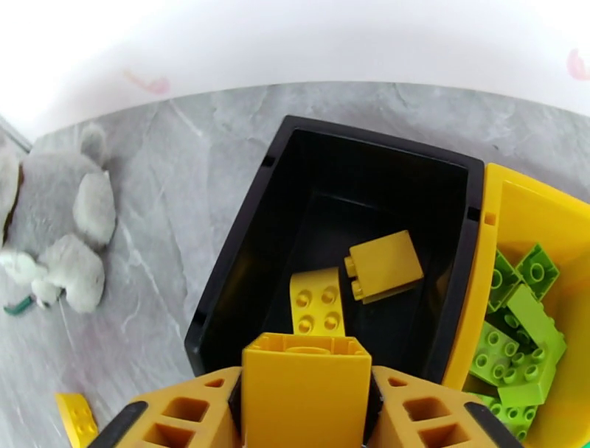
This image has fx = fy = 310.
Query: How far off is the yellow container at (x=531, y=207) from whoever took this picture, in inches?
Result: ~5.6 inches
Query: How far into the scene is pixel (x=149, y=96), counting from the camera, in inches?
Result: ~12.7 inches
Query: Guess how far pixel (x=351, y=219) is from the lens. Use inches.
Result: ~8.9 inches
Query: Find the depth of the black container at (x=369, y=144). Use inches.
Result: ~6.4 inches
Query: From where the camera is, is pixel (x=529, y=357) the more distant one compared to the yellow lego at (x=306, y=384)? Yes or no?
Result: yes
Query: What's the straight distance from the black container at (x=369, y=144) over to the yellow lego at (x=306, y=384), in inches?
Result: ~5.2 inches
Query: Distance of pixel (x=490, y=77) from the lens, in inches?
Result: ~9.3 inches
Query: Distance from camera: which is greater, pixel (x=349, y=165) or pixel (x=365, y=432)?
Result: pixel (x=349, y=165)
